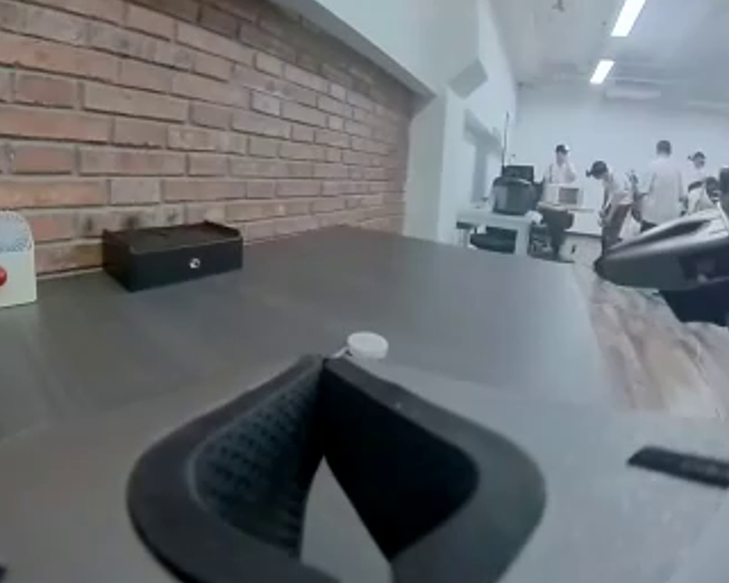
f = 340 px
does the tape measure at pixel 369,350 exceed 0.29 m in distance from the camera yes
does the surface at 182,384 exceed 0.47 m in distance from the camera no
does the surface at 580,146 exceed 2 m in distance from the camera yes
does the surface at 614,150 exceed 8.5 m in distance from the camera no
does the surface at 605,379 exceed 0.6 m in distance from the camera no
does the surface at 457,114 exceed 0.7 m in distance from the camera yes
